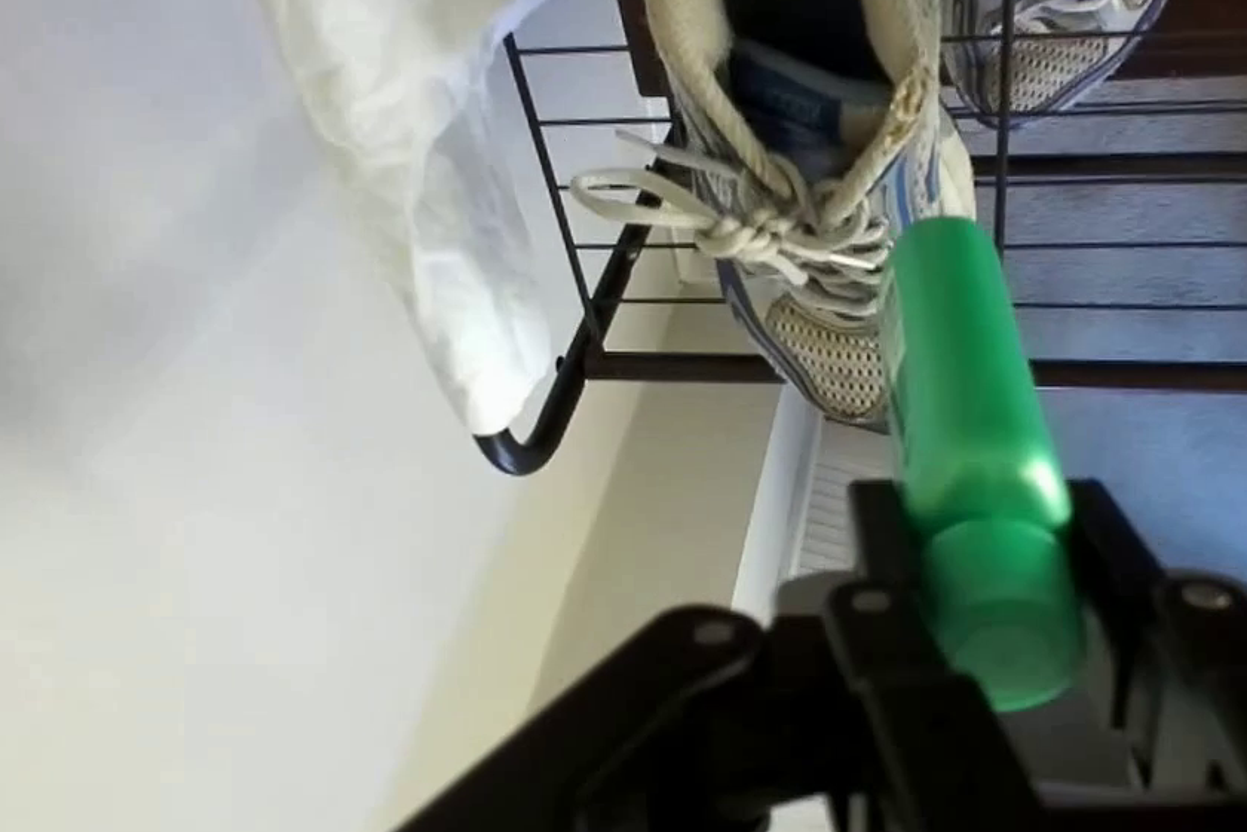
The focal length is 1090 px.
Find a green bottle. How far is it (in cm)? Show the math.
Location: (971, 372)
Edges: (899, 481), (1053, 447)
Size in pixels = √((1053 - 899)² + (481 - 447)²) = 158 px
Physical size ≈ 2.3 cm
Distance = focal length × physical size / size in pixels = 1090 × 2.3 / 158 = 15.9 cm
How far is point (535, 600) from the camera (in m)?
1.238
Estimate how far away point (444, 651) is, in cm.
104.4
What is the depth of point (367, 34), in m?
0.320
